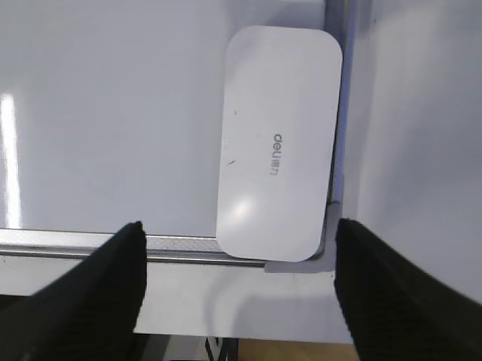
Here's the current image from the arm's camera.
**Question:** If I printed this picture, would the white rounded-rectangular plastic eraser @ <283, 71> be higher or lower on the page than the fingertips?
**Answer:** Higher

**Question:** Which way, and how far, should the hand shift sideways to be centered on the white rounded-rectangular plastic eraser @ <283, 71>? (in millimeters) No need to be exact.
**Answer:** Right by 26 mm

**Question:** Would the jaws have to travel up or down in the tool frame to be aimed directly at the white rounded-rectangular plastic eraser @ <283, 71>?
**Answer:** Up

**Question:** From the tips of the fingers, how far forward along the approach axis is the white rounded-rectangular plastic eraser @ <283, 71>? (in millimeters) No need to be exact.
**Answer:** 106 mm

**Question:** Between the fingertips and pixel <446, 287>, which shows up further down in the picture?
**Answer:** Pixel <446, 287>

